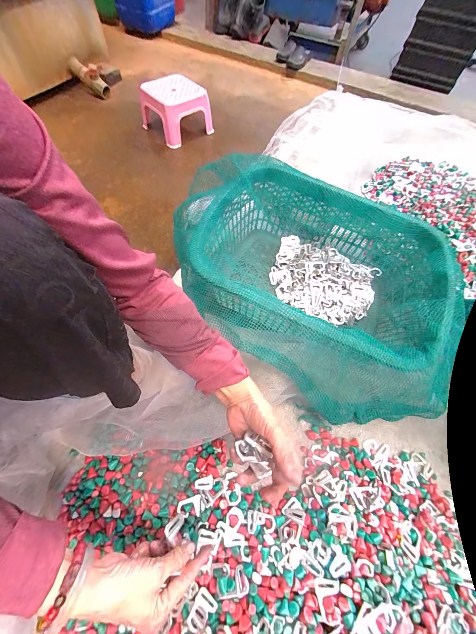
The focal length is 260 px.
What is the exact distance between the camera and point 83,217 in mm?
192

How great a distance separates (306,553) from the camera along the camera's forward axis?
0.363m

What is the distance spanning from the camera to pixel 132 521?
391 mm

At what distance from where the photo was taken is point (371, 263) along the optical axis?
60.0cm

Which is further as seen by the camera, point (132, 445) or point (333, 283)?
point (333, 283)

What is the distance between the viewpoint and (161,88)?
1021 mm

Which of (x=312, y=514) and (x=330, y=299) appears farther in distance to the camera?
(x=330, y=299)

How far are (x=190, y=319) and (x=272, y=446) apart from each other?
7.01 inches

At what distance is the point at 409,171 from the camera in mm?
790

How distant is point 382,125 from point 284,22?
4.245ft

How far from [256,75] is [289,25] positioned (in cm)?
47.9

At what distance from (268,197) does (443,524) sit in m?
0.681

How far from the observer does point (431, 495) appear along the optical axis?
0.427 meters

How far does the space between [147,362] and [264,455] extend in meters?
0.230

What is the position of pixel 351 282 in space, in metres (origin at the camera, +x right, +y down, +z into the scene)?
(0.260, -0.079, 0.584)

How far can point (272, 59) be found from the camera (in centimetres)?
135.3

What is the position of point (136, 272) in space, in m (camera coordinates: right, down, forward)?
(-0.108, -0.047, 0.272)

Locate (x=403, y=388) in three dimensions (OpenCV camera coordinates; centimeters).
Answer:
(24.1, 10.4, 37.3)

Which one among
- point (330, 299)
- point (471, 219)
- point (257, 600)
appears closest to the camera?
point (257, 600)

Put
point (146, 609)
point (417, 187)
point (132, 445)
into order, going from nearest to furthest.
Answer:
point (146, 609), point (132, 445), point (417, 187)

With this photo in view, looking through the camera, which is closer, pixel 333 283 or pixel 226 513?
pixel 226 513

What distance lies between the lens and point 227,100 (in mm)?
1222

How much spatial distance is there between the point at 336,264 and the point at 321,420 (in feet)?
1.121
